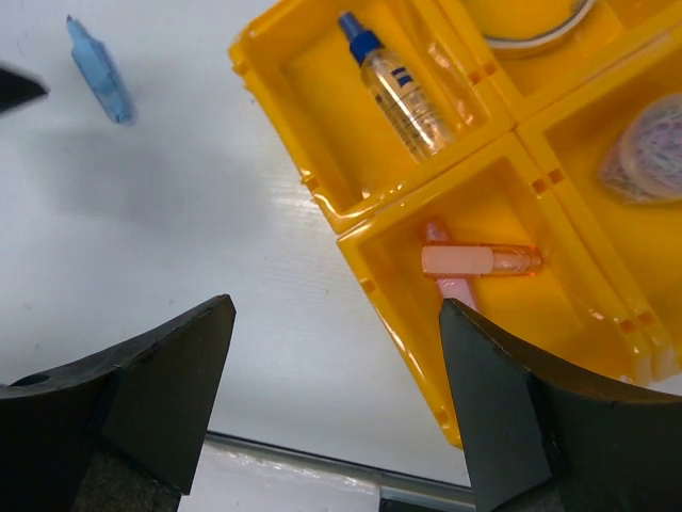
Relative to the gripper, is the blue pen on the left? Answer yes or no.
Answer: Yes.
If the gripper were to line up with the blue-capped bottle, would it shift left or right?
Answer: Right.
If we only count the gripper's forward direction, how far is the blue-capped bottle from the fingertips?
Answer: 174 mm.
